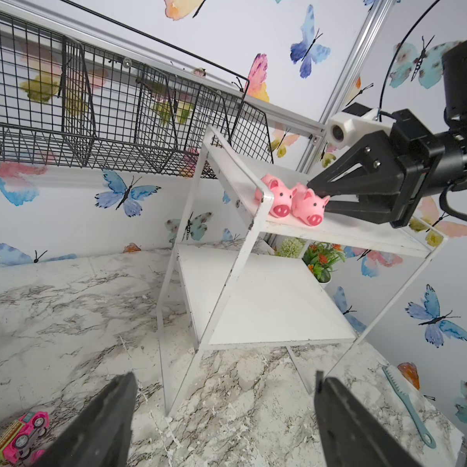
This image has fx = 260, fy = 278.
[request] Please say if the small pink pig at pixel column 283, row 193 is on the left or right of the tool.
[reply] right
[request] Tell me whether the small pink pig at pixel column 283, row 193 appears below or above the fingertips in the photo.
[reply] above
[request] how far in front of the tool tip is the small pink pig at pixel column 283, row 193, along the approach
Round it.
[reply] 7in
